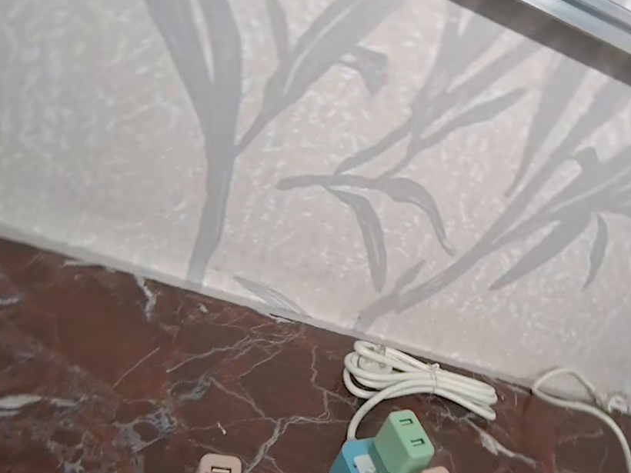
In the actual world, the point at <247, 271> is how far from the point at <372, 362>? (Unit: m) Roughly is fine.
About 0.18 meters
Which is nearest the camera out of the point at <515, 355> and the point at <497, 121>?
The point at <497, 121>
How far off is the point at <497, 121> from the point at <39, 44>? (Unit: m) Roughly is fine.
About 0.45 meters
